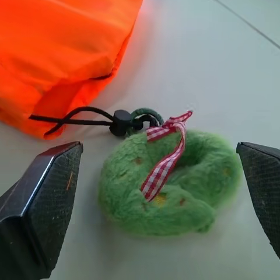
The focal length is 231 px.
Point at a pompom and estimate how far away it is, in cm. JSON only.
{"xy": [169, 187], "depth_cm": 10.2}
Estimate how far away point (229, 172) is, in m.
0.103
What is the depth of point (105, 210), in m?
0.099
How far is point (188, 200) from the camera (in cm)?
9.5
